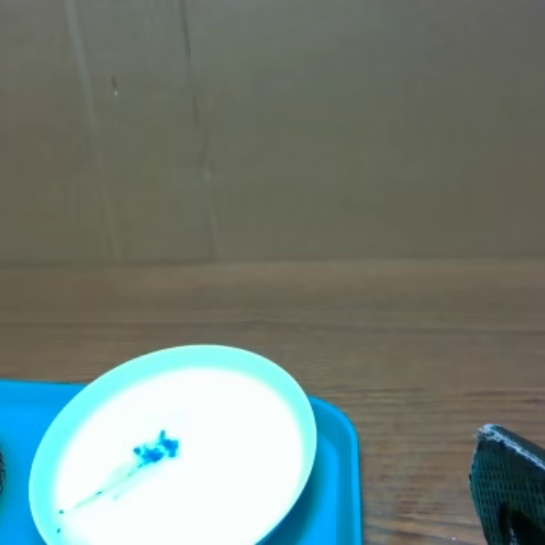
range to the blue plate at column 12, row 403	0.418 m
end effector lateral offset to the blue plate at column 12, row 403	Left by 0.192 m
